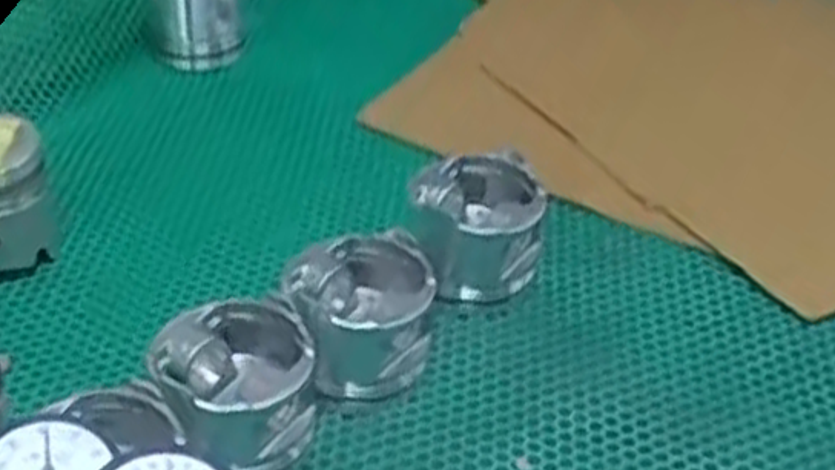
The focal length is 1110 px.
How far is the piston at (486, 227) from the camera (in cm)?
86.4
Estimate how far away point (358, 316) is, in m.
0.723
